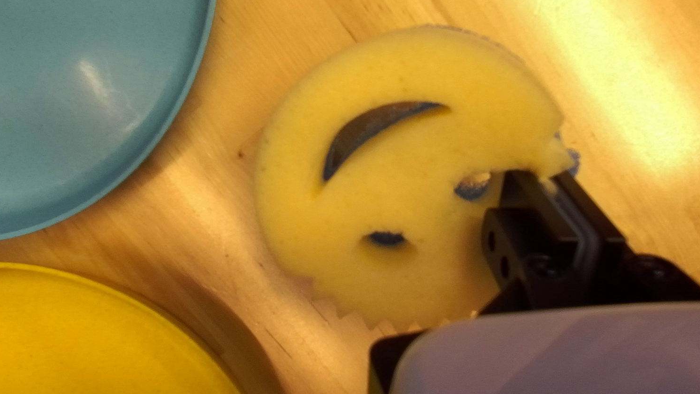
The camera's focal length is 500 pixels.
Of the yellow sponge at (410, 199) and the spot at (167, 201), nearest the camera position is the yellow sponge at (410, 199).
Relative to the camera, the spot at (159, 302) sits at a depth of 24.2 cm.
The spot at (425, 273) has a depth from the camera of 16.7 cm.
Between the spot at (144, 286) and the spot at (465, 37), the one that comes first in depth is the spot at (465, 37).
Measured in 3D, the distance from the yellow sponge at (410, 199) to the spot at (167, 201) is 13.1 cm.
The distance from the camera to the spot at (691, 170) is 22.3 cm.
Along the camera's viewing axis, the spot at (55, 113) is 22.5 cm out.
